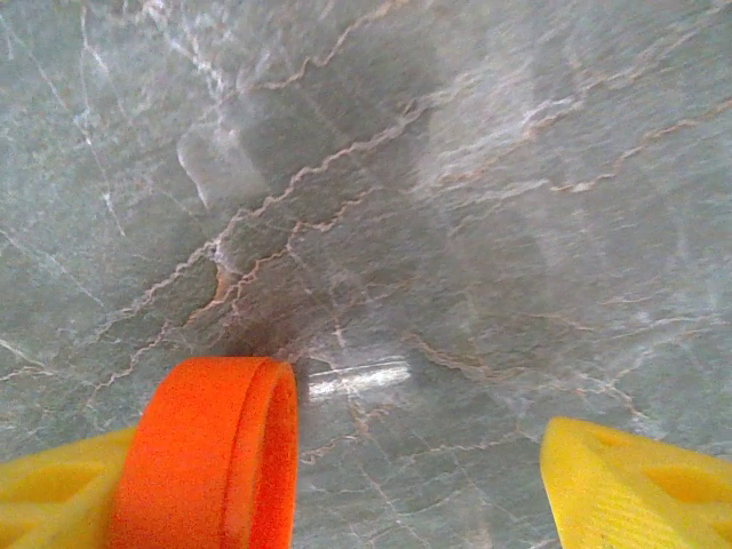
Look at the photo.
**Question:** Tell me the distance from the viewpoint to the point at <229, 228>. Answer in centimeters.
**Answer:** It's about 9.2cm away.

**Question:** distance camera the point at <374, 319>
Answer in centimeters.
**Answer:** The point at <374, 319> sits about 10.0cm away.

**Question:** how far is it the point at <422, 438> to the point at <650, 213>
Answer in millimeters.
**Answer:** About 74mm, straight-line.

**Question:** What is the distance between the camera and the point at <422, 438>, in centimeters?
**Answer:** About 11.3cm.

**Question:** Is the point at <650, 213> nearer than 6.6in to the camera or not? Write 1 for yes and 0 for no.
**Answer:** 1

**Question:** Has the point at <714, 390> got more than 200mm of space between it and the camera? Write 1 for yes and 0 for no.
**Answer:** 0

